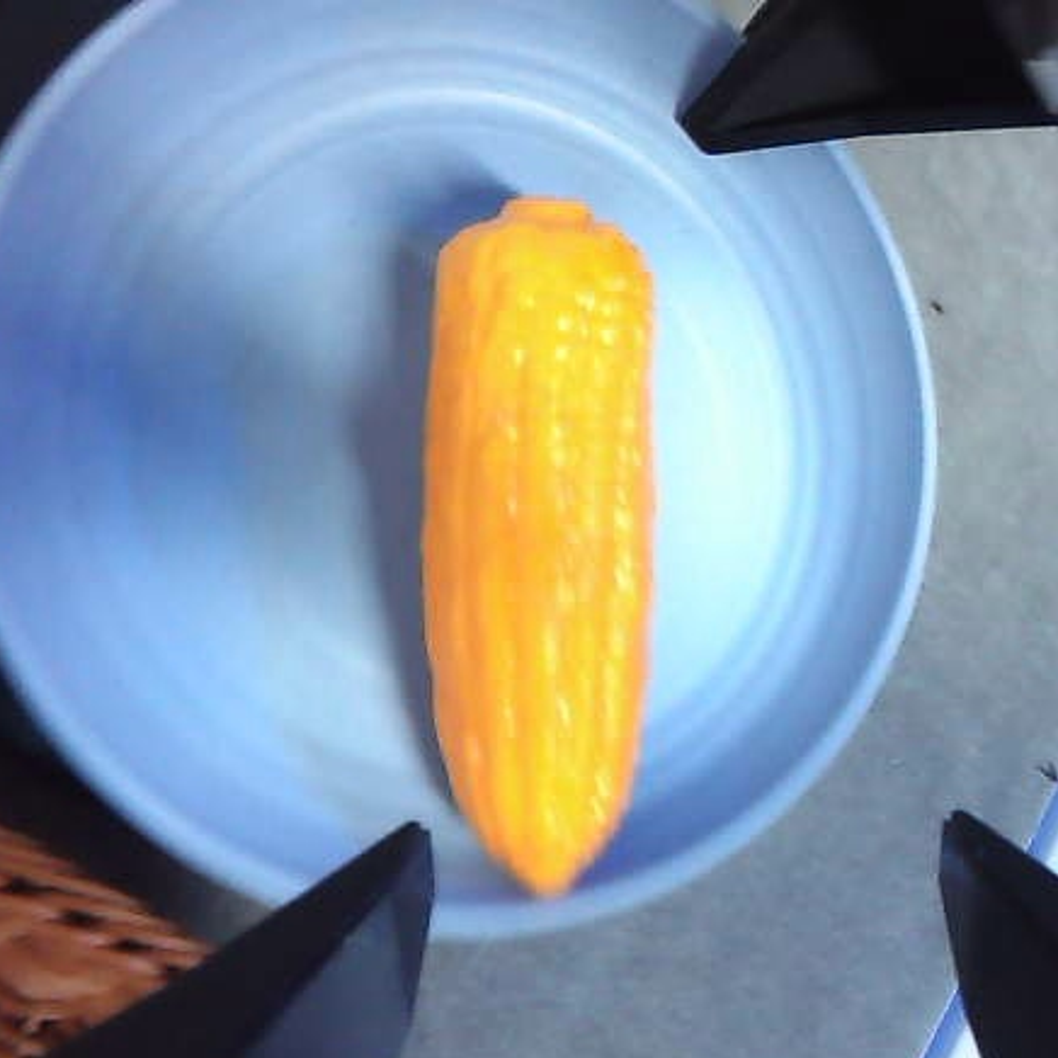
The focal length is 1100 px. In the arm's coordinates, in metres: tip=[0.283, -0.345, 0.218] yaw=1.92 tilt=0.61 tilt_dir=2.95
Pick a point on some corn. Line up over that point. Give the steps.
Corn: at (537, 527)
Spot straight below the gripper: (511, 806)
Offset right in the picture: about 0.002 m
Offset up in the picture: about 0.057 m
Picture right, in the arm's axes = (cos(yaw), sin(yaw)) = (cos(1.92), sin(1.92)) = (-0.342, 0.940)
Picture up, in the arm's axes = (-sin(yaw), cos(yaw)) = (-0.940, -0.342)
Move = offset right * picture right + offset up * picture up = 0.002 * (-0.342, 0.940) + 0.057 * (-0.940, -0.342) = (-0.054, -0.018) m
New position = tip + move = (0.283, -0.345) + (-0.054, -0.018) = (0.229, -0.363) m
Length of the move = sqrt((-0.054)^2 + (-0.018)^2) = 0.057 m
Lined up already (within 0.02 m)? 0.057 >= 0.02, so no
